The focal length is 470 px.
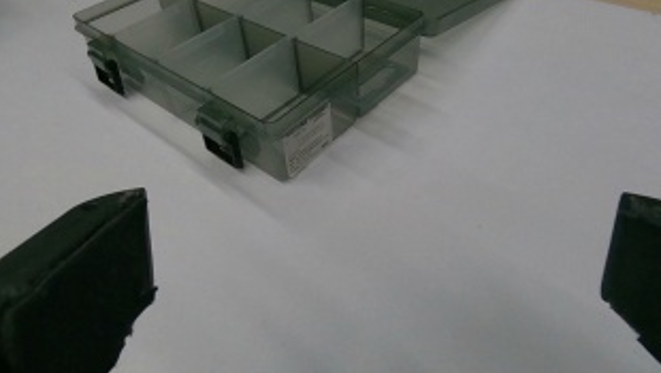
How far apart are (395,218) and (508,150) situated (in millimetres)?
76

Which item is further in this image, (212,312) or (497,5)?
(497,5)

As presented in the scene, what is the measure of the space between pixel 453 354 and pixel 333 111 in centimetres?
13.2

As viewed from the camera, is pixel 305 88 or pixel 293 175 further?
pixel 305 88

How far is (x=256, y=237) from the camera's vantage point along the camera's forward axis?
8.69 inches

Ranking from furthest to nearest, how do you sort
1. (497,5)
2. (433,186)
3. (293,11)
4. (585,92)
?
(497,5)
(293,11)
(585,92)
(433,186)

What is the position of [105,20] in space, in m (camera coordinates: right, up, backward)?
(-0.156, 0.116, -0.316)

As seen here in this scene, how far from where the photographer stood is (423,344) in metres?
0.179

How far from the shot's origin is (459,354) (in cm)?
17.5

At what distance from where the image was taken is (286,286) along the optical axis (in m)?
0.201

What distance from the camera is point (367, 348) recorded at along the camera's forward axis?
0.590ft

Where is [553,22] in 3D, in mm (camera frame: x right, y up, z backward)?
(159, 118, -326)

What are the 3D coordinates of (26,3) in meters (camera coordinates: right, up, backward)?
(-0.291, 0.176, -0.433)

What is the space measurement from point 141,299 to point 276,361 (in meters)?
0.106

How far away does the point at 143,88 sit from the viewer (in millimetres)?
294

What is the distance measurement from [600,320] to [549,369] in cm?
3.0

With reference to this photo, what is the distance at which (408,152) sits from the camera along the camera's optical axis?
0.251 meters

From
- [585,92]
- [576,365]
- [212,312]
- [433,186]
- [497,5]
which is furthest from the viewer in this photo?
[497,5]

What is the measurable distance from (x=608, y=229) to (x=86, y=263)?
0.689 ft

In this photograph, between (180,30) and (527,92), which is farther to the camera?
(180,30)

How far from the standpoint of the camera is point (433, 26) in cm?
28.3

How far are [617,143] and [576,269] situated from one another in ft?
0.284

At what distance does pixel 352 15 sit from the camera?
0.298 m
